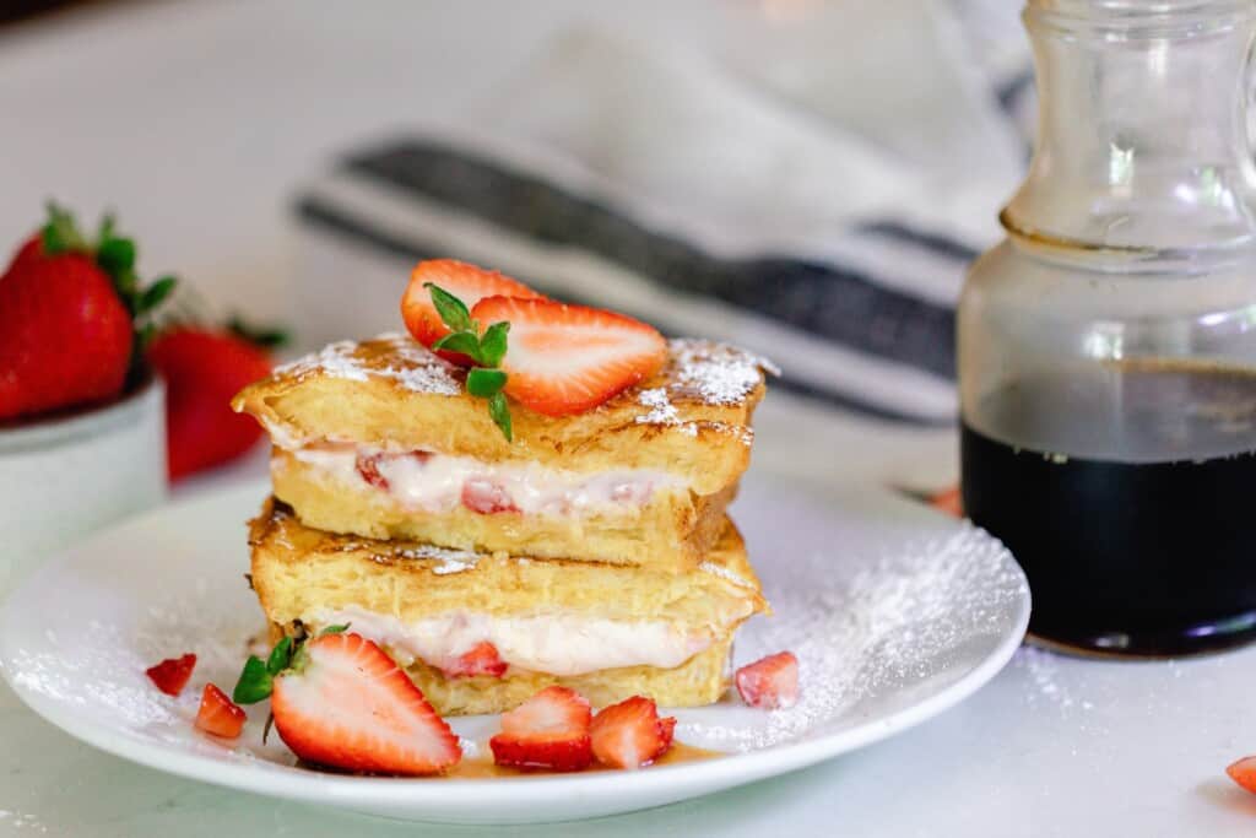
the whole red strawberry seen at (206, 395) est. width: 4 cm
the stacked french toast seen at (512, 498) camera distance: 47 cm
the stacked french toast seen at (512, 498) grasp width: 10 cm
